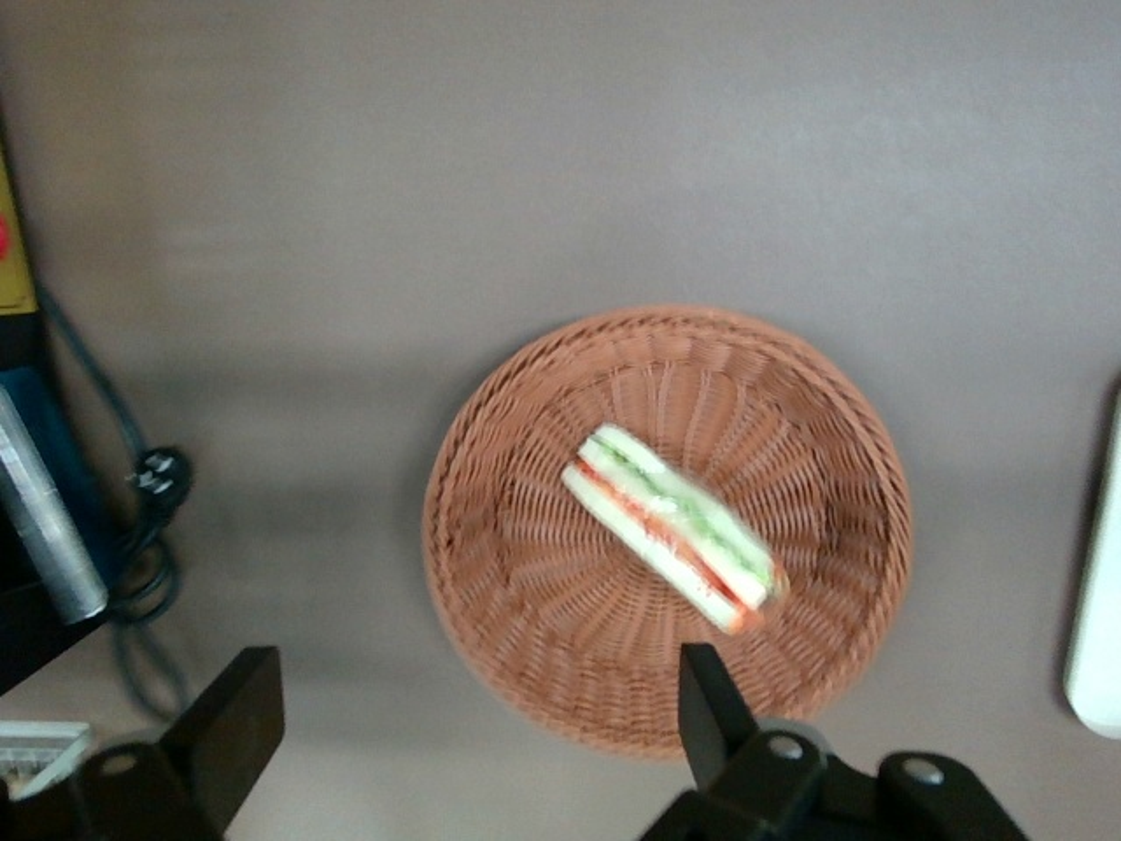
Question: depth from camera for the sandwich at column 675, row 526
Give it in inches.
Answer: 14.7 inches, roughly.

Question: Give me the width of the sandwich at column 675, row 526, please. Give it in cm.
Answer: roughly 5.4 centimetres

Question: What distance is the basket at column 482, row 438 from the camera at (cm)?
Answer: Approximately 41.1 centimetres.

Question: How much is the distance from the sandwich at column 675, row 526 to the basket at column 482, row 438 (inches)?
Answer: My estimate is 5.0 inches.

